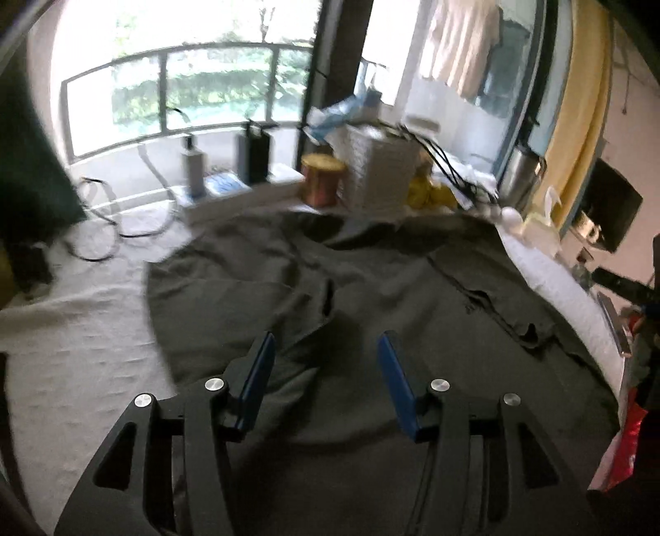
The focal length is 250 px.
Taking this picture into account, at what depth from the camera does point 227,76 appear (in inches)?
47.57

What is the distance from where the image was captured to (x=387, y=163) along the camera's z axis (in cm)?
30.0

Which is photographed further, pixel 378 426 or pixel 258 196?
pixel 258 196

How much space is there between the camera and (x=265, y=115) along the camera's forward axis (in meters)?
1.537

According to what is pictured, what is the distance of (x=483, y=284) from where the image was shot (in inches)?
10.48

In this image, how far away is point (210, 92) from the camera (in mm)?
1231

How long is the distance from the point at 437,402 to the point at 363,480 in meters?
0.099

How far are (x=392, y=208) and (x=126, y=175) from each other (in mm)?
1699

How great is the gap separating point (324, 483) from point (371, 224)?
258 mm

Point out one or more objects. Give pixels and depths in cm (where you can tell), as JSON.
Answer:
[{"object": "white textured bedspread", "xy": [83, 330]}, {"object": "dark grey garment", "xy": [351, 289], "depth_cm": 23.4}, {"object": "copper tin", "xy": [322, 177], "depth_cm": 32.2}]

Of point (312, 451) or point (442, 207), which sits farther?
point (442, 207)

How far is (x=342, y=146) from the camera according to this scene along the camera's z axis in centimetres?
32.7

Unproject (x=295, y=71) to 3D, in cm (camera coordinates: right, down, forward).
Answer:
(-21.2, -138.8, 138.0)

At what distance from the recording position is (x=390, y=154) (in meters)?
0.292

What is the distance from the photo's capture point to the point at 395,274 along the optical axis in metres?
0.260

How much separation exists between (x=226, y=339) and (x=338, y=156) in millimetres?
287

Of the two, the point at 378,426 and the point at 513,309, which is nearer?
the point at 378,426

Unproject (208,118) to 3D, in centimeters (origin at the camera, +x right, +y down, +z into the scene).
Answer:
(-79.2, -102.4, 136.2)
